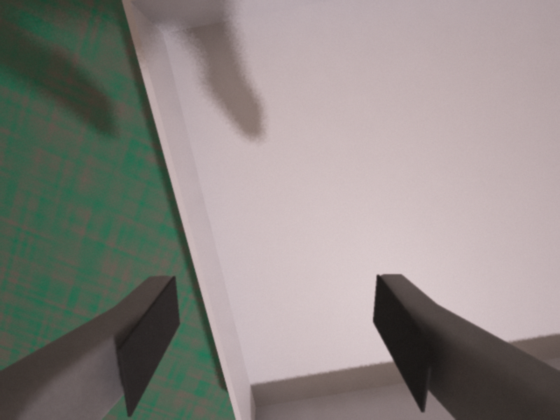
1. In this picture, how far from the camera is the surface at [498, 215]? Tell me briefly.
The surface at [498, 215] sits about 172 mm away.
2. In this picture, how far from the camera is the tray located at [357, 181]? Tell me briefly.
The tray located at [357, 181] sits about 165 mm away.
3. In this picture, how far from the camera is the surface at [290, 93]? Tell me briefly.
The surface at [290, 93] sits about 153 mm away.
